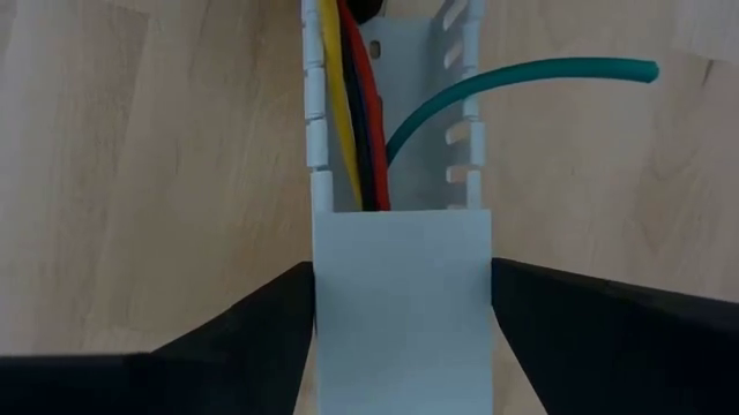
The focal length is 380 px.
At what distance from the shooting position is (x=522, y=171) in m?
0.15

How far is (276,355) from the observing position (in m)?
0.07

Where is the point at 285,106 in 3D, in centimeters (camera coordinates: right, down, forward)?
(-3.2, -3.9, 13.8)

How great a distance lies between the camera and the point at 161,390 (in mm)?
38

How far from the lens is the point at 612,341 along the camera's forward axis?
0.204 feet

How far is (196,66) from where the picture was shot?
0.439 ft

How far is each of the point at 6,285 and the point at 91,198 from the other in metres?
0.04

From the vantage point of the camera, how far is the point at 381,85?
0.460 ft

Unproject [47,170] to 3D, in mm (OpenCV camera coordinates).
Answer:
(-114, -14, 129)

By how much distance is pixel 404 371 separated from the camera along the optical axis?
94 millimetres

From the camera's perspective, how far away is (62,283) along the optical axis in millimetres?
131

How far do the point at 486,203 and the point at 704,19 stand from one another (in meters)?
0.12

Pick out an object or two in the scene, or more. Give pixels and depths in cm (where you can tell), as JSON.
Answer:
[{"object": "plain white cover", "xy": [401, 287], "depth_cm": 9.3}, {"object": "cables", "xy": [358, 115]}]

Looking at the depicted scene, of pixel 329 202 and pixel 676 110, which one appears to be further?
pixel 676 110

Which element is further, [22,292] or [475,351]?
[22,292]

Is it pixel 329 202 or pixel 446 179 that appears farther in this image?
pixel 446 179

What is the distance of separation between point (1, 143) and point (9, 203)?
0.068 feet

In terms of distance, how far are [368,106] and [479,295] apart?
0.06 m
